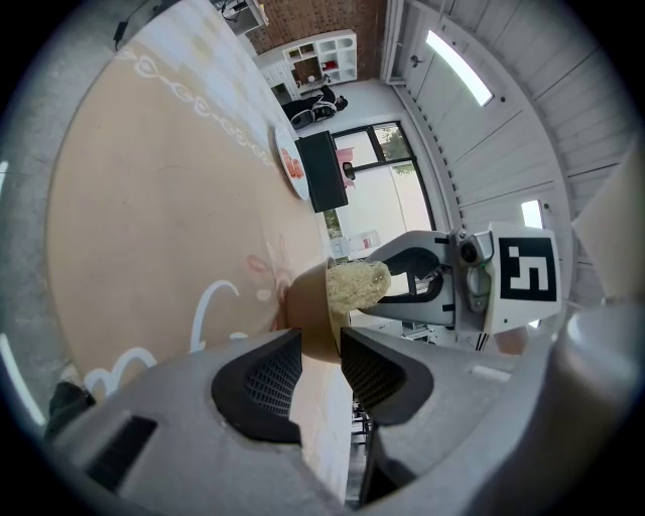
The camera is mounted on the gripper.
Estimate how far the point at 400,215 lies from the scrubber at 356,285 in the physical scene.

Around 3060 mm, point to point.

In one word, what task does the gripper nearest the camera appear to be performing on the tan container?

Grasping

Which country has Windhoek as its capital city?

Namibia

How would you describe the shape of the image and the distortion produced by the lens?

Circular, with strong fisheye distortion

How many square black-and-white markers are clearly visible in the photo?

One

What distance is the point at 254,236 from the camera at?

It's 119 mm away.

